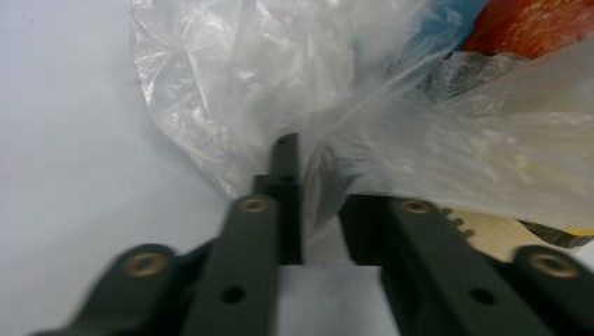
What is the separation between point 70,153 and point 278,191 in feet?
0.246

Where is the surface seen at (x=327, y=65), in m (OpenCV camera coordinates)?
(0.013, -0.044, 0.129)

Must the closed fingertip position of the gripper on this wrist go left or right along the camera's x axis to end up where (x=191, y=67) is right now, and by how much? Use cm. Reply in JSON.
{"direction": "left", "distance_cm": 4.6}

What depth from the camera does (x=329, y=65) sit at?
0.129m

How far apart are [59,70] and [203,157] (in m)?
0.066

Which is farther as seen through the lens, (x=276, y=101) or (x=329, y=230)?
(x=276, y=101)

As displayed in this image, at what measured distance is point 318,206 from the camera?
9.5 cm

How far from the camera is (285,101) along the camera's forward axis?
0.405ft

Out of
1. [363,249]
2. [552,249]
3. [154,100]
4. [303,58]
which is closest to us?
[552,249]

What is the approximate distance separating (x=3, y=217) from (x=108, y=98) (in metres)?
0.050

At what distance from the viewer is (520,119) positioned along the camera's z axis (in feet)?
0.348

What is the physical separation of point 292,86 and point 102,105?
0.072m

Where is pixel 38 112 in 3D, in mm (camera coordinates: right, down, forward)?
(-89, -19, 104)

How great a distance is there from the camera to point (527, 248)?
0.210ft

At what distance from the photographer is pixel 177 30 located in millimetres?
121

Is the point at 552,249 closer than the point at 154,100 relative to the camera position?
Yes

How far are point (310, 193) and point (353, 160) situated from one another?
0.017m

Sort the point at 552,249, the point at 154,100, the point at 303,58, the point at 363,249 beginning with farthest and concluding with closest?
the point at 303,58
the point at 154,100
the point at 363,249
the point at 552,249

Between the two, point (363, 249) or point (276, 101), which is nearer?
point (363, 249)

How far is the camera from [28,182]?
0.311ft

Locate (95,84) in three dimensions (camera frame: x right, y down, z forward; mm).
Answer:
(-76, -32, 114)

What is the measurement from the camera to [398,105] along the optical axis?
4.36 inches

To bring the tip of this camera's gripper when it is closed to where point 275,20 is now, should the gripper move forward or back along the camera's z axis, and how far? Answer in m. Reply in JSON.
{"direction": "forward", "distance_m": 0.026}

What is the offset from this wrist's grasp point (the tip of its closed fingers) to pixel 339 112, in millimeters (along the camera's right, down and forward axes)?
(12, -17, 10)

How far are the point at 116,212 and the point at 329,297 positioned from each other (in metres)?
0.077

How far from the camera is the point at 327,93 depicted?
0.406 feet

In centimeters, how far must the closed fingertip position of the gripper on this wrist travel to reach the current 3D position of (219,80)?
4.8
